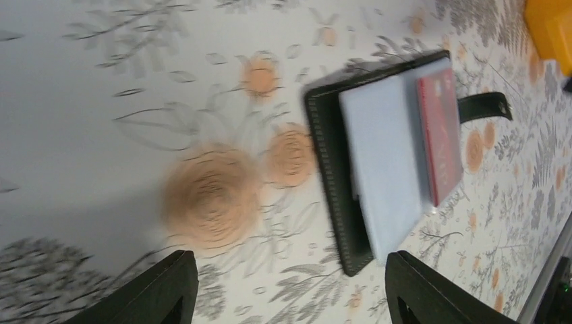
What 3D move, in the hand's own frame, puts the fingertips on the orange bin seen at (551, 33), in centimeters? In the gripper's own frame, the offset from the fingertips to the orange bin seen at (551, 33) is 29.3 cm to the right, 6.4 cm up and 29.0 cm forward.
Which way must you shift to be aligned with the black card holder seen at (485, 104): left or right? Looks like right.
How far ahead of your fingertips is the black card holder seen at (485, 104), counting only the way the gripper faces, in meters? 0.153 m ahead.
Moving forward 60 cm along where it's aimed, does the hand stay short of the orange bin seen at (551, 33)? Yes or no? No.
